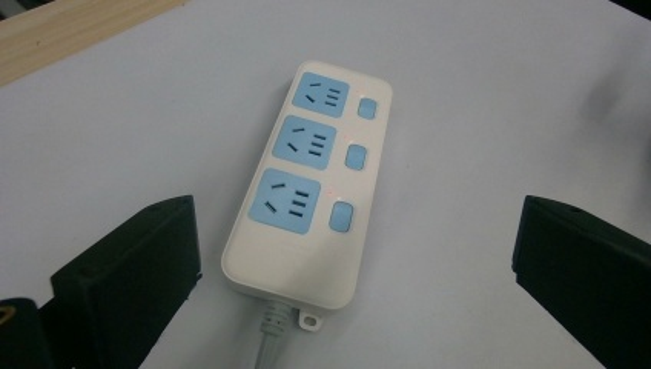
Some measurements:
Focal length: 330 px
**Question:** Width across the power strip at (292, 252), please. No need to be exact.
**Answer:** approx. 7 cm

